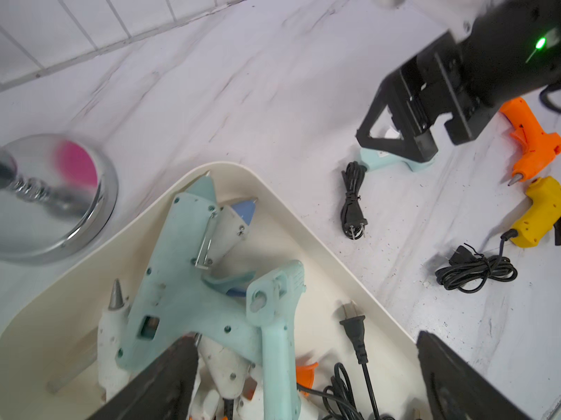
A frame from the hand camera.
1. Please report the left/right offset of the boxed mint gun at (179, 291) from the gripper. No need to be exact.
left 10 centimeters
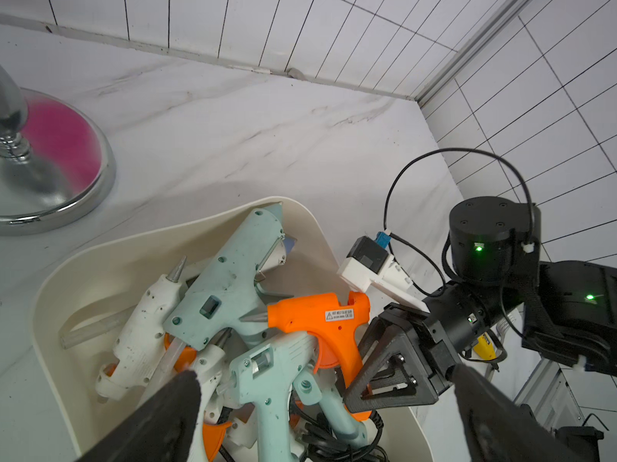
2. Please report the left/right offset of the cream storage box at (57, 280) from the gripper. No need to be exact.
left 20 centimeters
